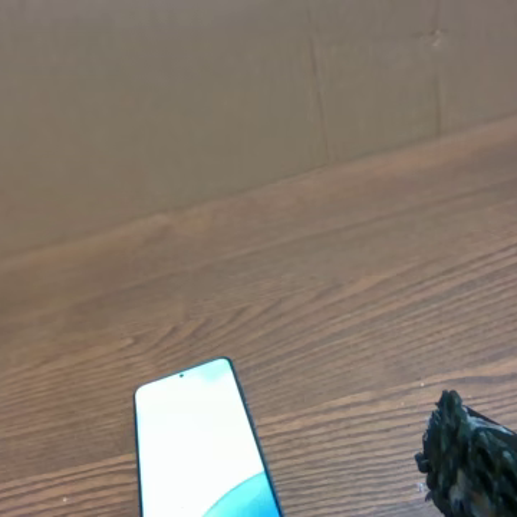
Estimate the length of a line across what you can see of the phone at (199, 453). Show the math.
Physical size ≈ 7.4 cm
Opposite edges: (139, 473), (255, 435)
Size in the image = √((255 − 139)² + (473 − 435)²) = 122 px
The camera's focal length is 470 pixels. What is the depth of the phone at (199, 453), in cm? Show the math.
Distance = focal length × physical size / size in the image = 470 × 7.4 / 122 = 28.5 cm
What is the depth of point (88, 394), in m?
0.364
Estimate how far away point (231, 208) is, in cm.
58.2
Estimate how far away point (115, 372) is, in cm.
37.7
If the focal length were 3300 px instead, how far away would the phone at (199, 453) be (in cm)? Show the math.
Distance = focal length × physical size / size in the image = 3300 × 7.4 / 122 = 200.2 cm
